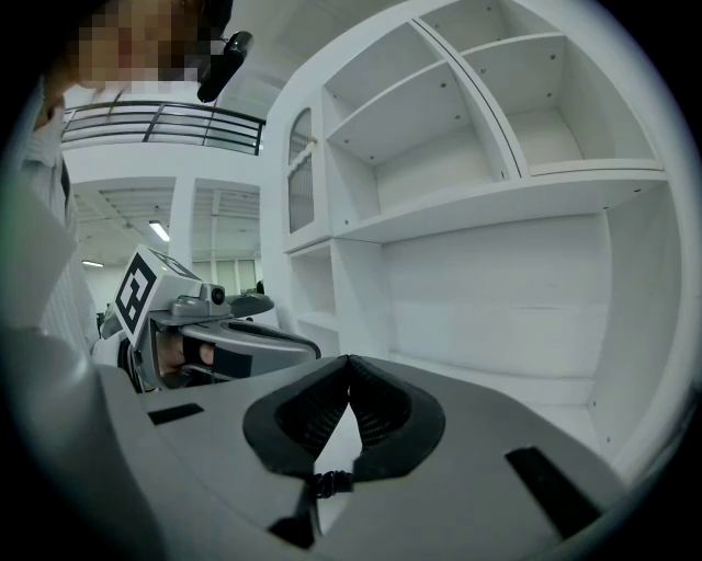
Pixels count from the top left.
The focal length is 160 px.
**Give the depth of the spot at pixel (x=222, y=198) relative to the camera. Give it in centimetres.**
It's 201 cm away.

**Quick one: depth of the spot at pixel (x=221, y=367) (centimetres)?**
9 cm from the camera.

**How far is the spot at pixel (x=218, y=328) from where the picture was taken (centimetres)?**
About 11 cm from the camera.

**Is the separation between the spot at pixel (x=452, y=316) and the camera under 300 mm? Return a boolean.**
False

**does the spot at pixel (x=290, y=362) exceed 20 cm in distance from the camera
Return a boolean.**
False

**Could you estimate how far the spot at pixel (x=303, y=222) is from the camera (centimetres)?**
Around 52 cm.

